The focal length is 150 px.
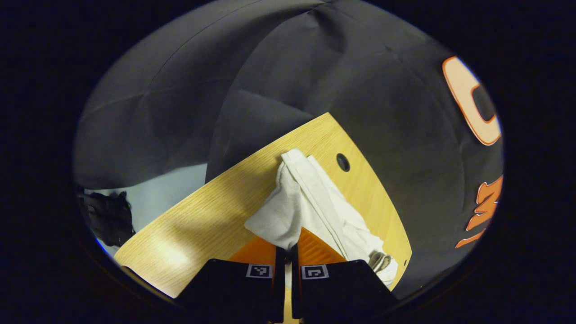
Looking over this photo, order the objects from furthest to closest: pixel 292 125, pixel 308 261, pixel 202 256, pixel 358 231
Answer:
pixel 292 125 > pixel 358 231 > pixel 202 256 > pixel 308 261

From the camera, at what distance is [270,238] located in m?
0.103

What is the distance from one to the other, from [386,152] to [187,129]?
2.120ft

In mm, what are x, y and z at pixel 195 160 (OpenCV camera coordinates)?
(-459, -21, 613)

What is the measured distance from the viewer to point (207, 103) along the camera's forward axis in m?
0.319

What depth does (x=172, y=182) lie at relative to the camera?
0.647 metres

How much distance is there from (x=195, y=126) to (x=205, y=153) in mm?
246

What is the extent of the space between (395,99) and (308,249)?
42.3 cm

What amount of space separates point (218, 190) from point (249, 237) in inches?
2.82

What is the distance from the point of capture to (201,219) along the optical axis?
0.408 feet

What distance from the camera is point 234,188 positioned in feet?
0.541

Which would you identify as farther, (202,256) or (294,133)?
(294,133)

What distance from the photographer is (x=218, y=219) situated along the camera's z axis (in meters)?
0.135

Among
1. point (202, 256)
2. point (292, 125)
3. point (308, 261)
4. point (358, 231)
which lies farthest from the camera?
point (292, 125)

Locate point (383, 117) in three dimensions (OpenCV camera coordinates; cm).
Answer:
(27.4, -15.4, 32.7)

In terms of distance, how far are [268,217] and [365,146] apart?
0.429 metres

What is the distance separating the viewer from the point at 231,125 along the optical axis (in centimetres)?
42.7

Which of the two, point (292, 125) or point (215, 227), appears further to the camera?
point (292, 125)

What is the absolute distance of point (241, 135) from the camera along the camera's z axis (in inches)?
18.45

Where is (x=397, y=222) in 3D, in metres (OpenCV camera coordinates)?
(0.453, 0.272, 0.419)

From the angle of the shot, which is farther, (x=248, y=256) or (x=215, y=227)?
(x=215, y=227)

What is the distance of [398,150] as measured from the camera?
1.137ft

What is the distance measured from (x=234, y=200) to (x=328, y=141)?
0.980ft
